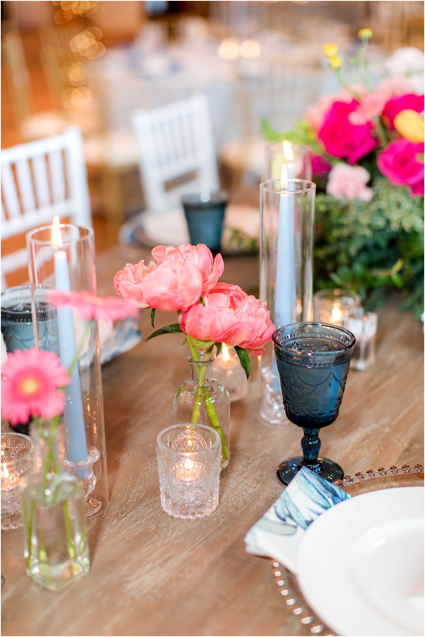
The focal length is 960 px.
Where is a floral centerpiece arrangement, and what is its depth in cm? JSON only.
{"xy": [198, 310], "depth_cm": 92.1}
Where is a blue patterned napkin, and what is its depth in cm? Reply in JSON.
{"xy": [292, 516], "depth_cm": 91.9}
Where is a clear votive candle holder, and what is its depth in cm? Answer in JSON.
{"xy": [188, 469], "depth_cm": 96.0}
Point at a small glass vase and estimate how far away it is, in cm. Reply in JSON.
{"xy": [53, 513], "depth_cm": 84.0}
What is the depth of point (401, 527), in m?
0.909
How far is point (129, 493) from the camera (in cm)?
100.9
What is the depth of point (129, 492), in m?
1.010
